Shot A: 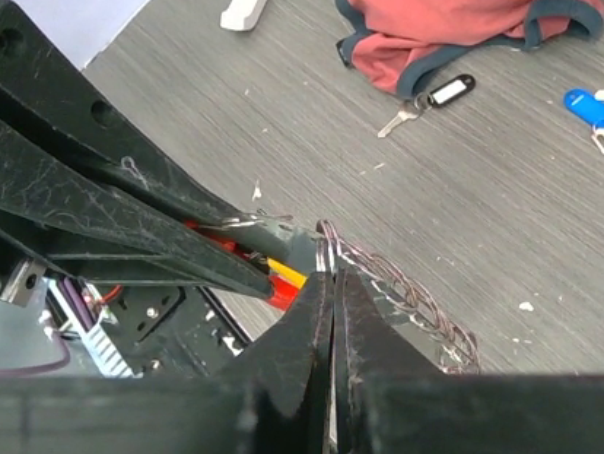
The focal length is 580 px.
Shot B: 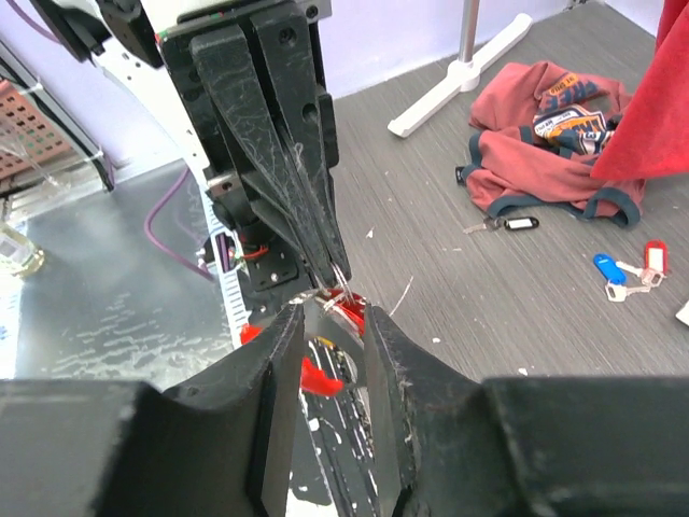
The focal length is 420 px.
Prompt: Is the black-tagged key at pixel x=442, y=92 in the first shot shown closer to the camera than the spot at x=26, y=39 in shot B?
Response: Yes

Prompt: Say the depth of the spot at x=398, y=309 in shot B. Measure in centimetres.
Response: 56.2 centimetres

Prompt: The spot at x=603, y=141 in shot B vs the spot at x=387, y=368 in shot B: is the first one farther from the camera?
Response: Yes

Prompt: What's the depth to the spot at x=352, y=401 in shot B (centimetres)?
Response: 51.4 centimetres

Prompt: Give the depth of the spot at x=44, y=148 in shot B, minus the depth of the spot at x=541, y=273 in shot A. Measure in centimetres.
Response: 36.0 centimetres

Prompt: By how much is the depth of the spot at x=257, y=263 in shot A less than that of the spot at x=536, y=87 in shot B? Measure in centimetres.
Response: 40.2 centimetres

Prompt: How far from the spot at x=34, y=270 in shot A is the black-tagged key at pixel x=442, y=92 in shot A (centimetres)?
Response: 41.3 centimetres

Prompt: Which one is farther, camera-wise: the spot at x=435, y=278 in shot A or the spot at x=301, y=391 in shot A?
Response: The spot at x=435, y=278 in shot A

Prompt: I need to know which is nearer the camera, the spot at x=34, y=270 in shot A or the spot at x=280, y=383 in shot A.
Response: The spot at x=280, y=383 in shot A

